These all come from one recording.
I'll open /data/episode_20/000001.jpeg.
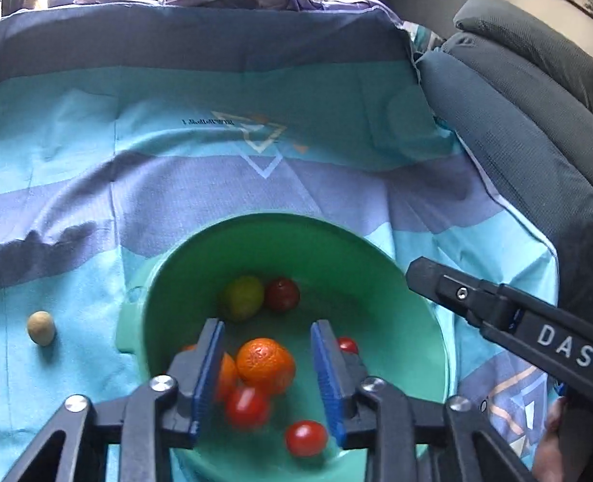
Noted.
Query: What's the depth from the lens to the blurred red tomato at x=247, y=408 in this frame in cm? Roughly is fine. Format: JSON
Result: {"result_cm": 16}
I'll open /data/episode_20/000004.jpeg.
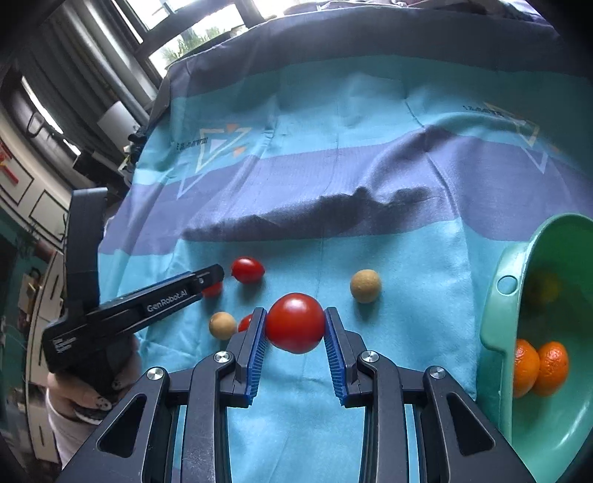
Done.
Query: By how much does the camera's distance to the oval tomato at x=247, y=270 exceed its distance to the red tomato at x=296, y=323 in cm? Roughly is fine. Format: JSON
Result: {"result_cm": 11}
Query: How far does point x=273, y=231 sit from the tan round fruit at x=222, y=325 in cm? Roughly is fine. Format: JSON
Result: {"result_cm": 10}
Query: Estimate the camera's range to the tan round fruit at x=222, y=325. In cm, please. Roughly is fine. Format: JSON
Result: {"result_cm": 19}
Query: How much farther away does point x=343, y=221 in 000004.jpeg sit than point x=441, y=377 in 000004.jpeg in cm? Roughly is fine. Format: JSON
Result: {"result_cm": 14}
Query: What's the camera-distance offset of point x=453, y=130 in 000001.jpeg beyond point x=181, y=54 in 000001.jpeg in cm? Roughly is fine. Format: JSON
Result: {"result_cm": 14}
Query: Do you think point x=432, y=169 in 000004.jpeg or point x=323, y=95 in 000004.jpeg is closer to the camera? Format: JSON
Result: {"result": "point x=432, y=169 in 000004.jpeg"}
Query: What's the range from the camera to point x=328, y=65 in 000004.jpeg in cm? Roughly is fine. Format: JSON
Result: {"result_cm": 33}
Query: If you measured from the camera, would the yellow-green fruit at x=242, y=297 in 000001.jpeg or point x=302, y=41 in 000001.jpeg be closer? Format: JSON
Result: {"result": "yellow-green fruit at x=242, y=297 in 000001.jpeg"}
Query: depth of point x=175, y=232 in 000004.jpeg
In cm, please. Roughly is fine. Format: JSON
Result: {"result_cm": 31}
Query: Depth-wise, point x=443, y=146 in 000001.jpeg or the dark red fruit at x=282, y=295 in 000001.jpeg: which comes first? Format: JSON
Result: {"result": "dark red fruit at x=282, y=295 in 000001.jpeg"}
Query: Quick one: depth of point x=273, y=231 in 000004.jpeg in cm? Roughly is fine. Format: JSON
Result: {"result_cm": 22}
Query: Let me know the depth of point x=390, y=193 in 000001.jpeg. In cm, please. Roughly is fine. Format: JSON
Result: {"result_cm": 52}
